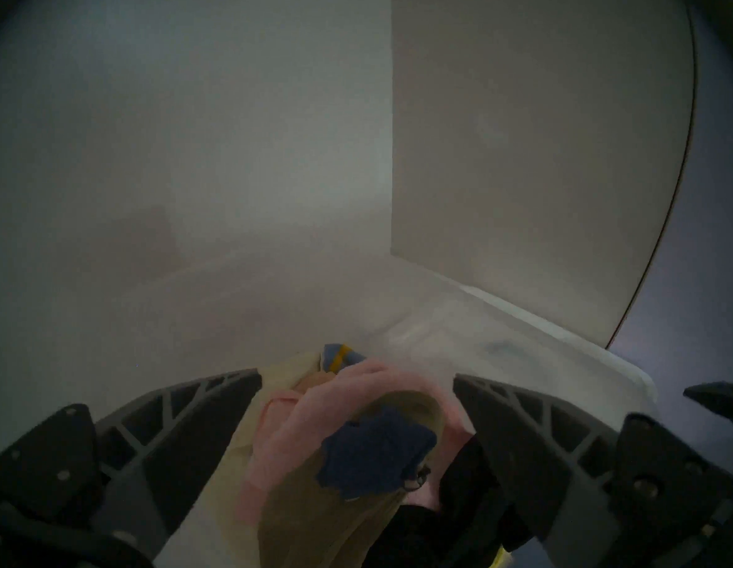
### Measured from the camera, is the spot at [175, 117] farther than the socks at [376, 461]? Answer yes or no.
yes

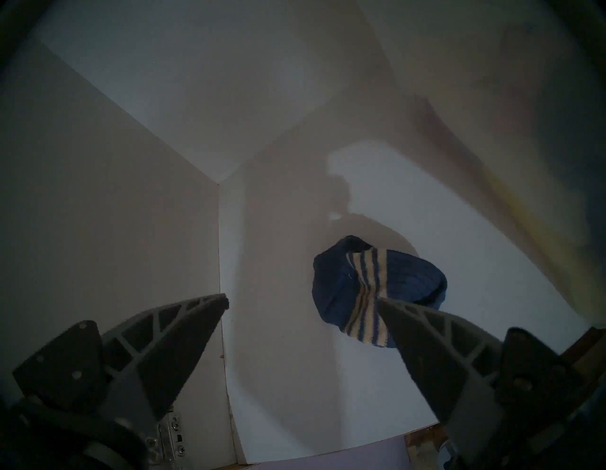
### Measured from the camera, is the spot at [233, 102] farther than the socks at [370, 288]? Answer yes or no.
yes

